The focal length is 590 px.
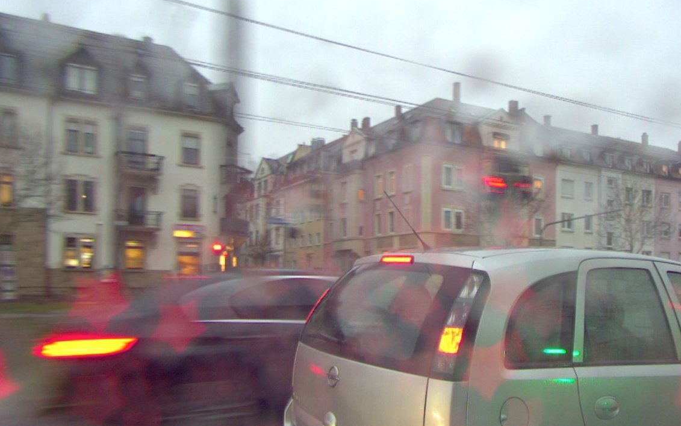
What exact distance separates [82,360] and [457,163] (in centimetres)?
4798

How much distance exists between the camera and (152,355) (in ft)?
14.7

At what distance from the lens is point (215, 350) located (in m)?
4.60

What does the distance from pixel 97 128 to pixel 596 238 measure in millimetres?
45641

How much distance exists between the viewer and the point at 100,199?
124 feet

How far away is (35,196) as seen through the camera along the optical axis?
35.9 meters

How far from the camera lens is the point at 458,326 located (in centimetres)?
231

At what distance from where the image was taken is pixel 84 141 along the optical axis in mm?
42661

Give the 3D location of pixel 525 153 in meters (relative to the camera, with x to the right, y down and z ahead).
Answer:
(17.04, -5.17, 54.14)

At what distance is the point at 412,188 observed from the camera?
50.2 meters

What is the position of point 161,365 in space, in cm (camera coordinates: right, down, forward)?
(-137, 112, 451)

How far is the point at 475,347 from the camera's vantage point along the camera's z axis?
7.79ft

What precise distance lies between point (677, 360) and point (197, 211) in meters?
38.9

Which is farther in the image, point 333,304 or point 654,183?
point 654,183

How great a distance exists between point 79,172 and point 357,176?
27.1 metres

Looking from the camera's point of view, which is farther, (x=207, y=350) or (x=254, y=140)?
(x=254, y=140)

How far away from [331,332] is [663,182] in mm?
70760

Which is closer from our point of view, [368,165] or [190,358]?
[190,358]

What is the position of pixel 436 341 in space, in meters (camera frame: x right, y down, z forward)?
(0.37, 0.47, 2.21)

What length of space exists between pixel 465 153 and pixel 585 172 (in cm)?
1521

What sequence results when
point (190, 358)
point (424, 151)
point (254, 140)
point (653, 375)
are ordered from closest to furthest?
point (653, 375)
point (190, 358)
point (254, 140)
point (424, 151)

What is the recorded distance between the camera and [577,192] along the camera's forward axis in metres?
57.1

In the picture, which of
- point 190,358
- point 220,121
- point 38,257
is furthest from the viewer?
point 38,257
